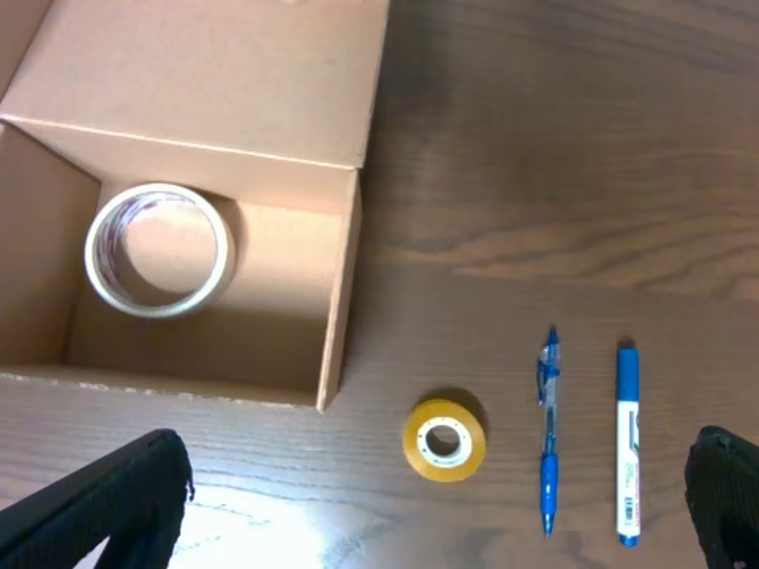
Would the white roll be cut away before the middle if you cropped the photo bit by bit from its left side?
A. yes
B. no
A
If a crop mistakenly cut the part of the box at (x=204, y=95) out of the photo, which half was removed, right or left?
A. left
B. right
A
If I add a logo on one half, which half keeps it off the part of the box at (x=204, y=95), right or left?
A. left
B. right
B
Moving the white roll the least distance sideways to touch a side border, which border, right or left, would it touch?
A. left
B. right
A
